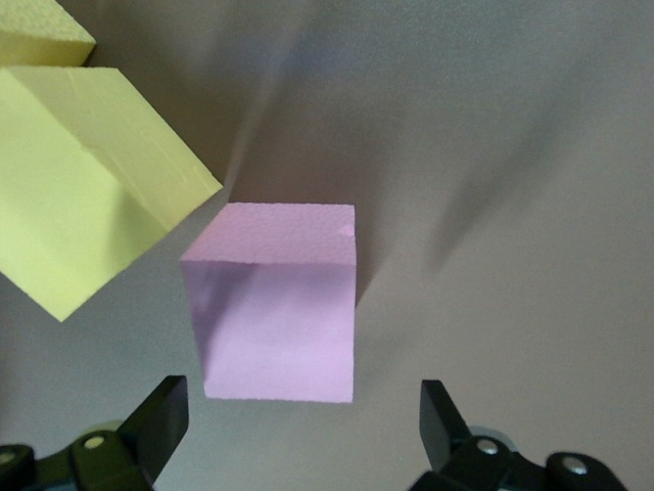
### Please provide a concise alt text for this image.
Yellow and pinkish-purple foam blocks rest on a plain grey surface above two black gripper fingers.

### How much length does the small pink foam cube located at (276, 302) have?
~3.2 in

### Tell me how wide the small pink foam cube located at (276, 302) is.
~2.2 in

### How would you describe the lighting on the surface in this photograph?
The lighting is uneven, with soft shadows and lighter streaks falling across the surface.

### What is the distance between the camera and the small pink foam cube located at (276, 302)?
~5.2 in

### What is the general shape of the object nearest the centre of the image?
A cube-like block

